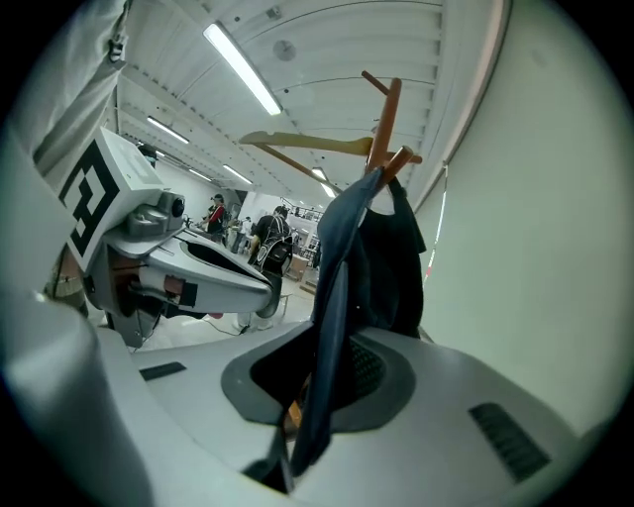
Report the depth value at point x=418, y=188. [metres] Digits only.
2.19
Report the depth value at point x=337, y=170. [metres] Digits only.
3.18
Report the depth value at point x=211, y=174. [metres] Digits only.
4.82
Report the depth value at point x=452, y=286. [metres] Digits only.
0.81
